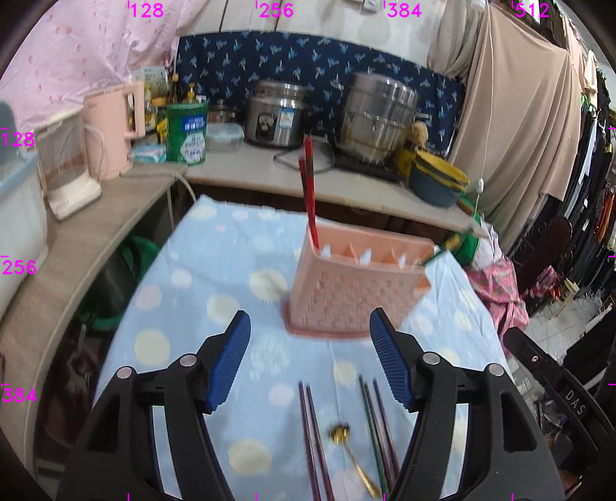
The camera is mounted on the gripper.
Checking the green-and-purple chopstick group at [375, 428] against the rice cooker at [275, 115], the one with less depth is the green-and-purple chopstick group.
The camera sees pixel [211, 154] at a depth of 69 cm.
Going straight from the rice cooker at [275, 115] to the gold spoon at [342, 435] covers 87 cm.
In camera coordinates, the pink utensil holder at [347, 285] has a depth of 25 cm.
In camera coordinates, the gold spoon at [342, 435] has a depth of 21 cm.
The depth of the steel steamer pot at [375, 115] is 67 cm.
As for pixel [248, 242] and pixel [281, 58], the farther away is pixel [281, 58].
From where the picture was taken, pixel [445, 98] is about 84 cm away.
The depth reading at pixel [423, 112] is 91 cm.
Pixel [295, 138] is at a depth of 84 cm.
